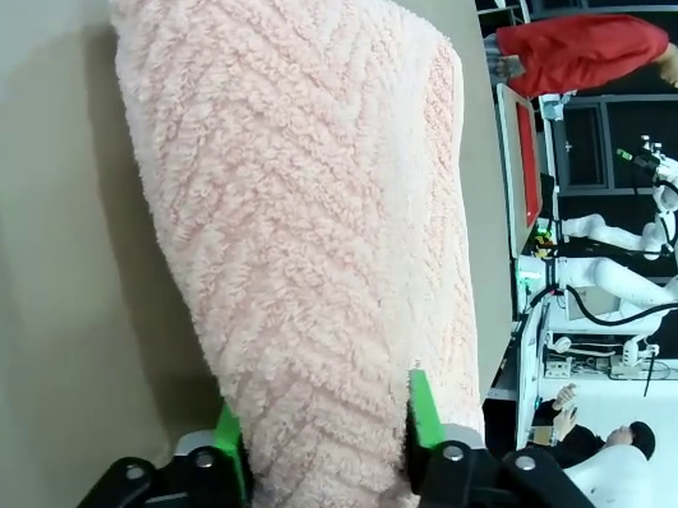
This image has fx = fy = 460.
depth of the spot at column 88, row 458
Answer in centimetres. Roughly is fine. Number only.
11
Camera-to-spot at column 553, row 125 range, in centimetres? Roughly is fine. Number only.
381
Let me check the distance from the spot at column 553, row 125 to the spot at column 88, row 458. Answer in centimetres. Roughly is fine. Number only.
439
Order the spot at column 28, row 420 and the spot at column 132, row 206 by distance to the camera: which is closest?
spot at column 28, row 420
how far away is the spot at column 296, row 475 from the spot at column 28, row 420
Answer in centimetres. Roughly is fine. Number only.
7
